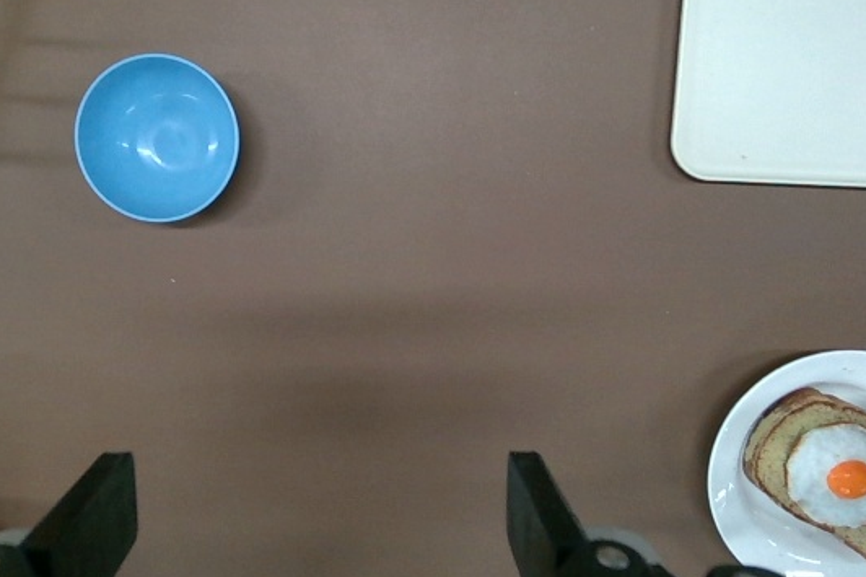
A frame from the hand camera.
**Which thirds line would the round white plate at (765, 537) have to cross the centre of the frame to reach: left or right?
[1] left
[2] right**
[1] left

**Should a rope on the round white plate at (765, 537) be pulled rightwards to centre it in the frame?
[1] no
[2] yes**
[1] no

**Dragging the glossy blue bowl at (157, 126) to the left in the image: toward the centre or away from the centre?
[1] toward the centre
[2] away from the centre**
[2] away from the centre

